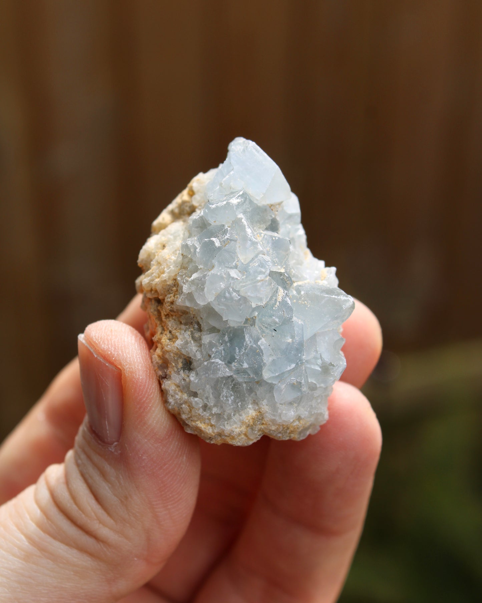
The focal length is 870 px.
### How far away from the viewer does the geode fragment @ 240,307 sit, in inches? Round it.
Its depth is about 5 in.

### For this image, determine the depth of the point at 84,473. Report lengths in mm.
Depth: 132 mm.

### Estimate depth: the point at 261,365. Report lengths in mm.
It's roughly 127 mm from the lens.

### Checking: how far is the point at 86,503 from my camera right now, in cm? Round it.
Somewhere near 13 cm.

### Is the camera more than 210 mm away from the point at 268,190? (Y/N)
N

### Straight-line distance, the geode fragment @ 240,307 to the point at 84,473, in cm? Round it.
Close to 4 cm.

